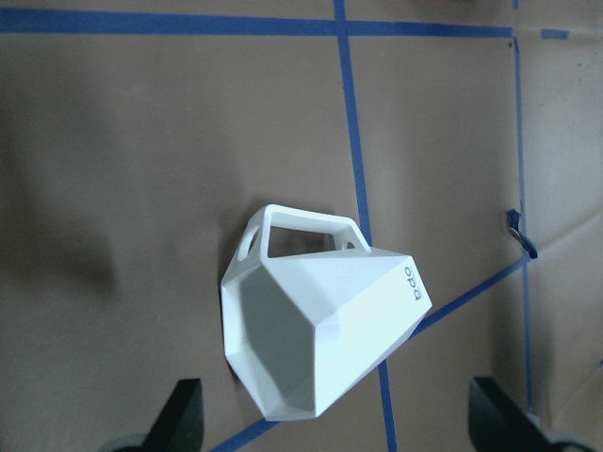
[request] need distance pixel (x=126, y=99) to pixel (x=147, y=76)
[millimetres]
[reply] 16 millimetres
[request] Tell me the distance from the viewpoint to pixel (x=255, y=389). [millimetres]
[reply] 231 millimetres
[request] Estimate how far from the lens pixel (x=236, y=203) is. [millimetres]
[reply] 249 millimetres
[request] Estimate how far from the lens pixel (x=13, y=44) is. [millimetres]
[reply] 178 millimetres
